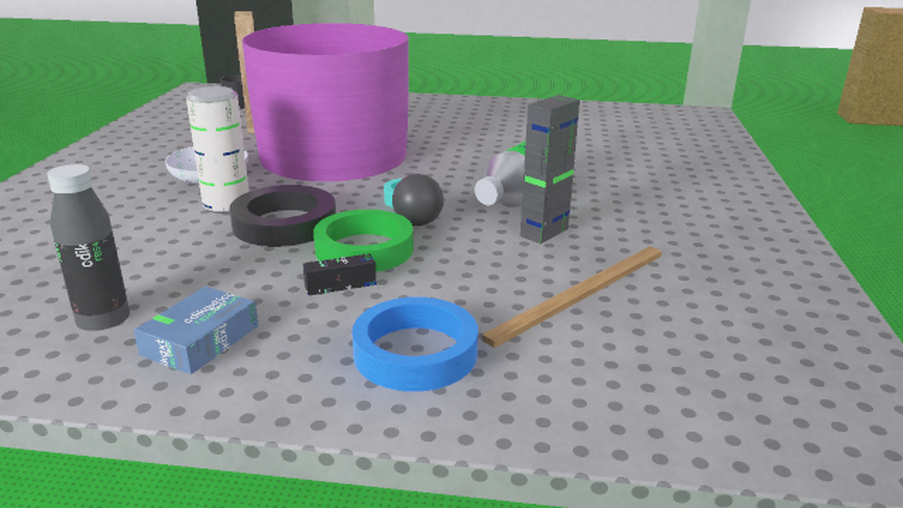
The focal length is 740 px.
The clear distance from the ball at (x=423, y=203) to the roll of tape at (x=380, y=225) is 0.7 cm.
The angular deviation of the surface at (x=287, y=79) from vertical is 1 degree.
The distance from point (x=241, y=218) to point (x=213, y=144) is 9.3 cm.
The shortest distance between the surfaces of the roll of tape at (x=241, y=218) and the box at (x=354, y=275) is 9.0 cm.
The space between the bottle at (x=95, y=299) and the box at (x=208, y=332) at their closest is 5.1 cm.
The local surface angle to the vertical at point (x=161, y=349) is 0 degrees.
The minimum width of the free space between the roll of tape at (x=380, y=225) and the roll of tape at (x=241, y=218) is 0.7 cm.
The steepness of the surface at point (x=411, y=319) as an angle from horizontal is 90 degrees.
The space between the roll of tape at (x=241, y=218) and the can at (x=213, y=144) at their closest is 0.8 cm.
